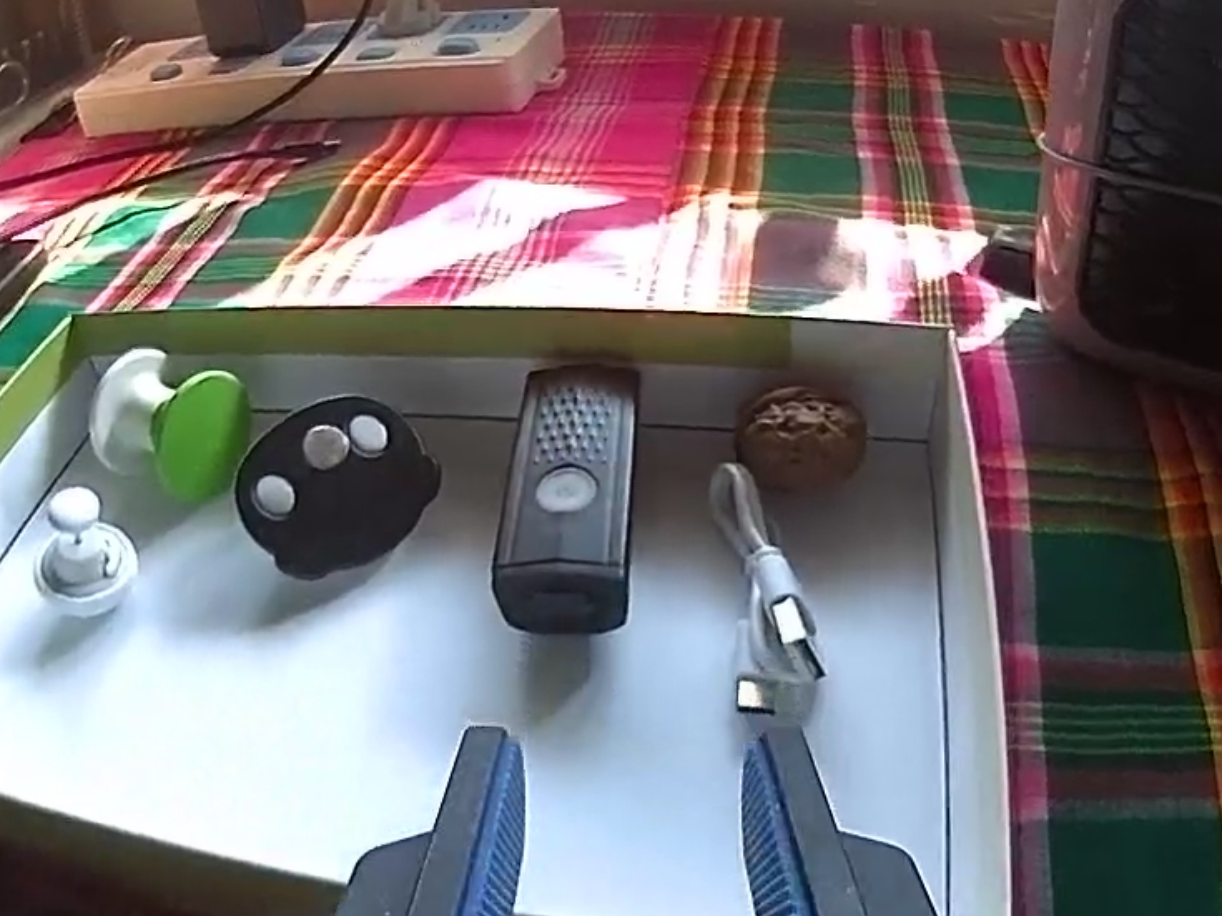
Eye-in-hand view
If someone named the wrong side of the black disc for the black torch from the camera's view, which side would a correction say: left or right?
right
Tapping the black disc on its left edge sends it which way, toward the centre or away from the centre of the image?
toward the centre
